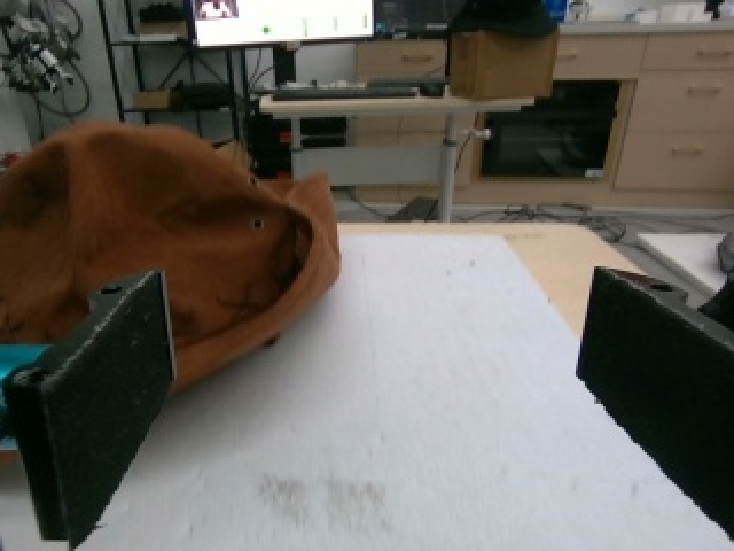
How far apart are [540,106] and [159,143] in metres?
2.65

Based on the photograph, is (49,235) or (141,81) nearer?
(49,235)

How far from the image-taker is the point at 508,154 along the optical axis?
2726mm

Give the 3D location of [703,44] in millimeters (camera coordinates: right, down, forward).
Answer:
(1528, -1056, 2413)

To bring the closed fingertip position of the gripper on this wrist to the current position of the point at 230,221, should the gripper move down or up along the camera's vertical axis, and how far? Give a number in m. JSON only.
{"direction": "up", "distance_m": 0.041}

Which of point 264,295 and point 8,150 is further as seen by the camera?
point 8,150

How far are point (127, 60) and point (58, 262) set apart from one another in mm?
3404

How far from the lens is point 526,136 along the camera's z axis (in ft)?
8.79

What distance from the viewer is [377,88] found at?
164.1cm

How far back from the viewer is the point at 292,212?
1.016ft

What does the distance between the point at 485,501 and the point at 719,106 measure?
9.689 ft

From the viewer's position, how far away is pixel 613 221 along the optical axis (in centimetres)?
261.2

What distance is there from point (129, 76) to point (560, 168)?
8.828 feet

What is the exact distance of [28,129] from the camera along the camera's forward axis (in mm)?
2937

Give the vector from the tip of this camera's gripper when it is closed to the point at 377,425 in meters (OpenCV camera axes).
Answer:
(0.006, 0.063, 0.120)

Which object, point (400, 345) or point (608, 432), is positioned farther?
point (400, 345)

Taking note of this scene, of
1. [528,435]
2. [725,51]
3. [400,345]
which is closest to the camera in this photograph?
[528,435]

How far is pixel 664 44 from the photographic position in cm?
242.8

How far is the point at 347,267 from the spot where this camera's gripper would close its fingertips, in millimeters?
281

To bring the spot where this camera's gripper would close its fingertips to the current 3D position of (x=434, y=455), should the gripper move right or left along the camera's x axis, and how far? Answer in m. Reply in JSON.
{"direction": "right", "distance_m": 0.030}

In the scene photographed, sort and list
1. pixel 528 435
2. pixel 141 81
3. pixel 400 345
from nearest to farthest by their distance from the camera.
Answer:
pixel 528 435 → pixel 400 345 → pixel 141 81

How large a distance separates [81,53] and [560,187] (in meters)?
2.98

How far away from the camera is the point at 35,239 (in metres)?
0.30

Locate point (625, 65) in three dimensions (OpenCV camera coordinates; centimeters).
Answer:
(122.0, -100.1, 247.8)

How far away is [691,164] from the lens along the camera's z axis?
103.40 inches

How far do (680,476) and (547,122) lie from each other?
2.83m

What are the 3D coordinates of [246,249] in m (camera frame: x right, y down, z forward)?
(-0.075, -0.016, 0.305)
